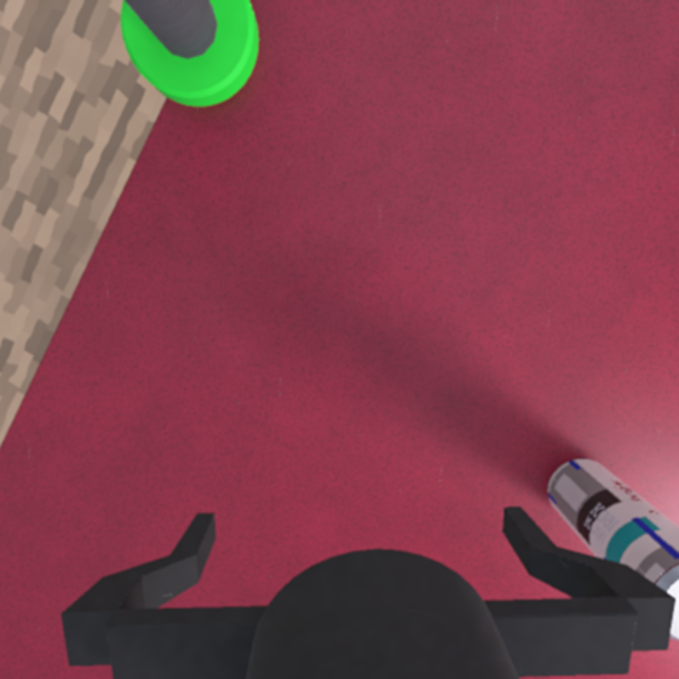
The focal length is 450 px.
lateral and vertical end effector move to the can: Right: 18cm and down: 8cm
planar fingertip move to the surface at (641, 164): Right: 22cm and up: 16cm
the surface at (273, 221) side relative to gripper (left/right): Left
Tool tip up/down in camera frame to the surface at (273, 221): Up
